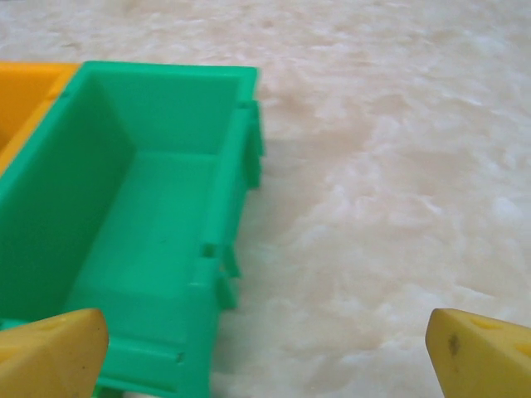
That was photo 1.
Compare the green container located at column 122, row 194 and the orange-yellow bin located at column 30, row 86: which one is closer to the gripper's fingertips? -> green container
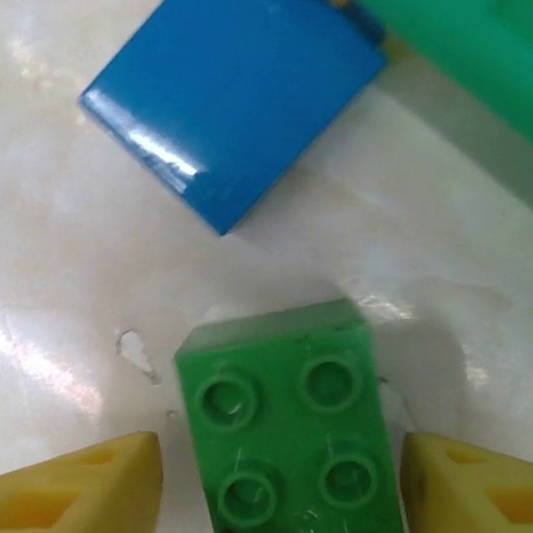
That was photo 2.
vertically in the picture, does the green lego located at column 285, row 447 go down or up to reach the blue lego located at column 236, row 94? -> up
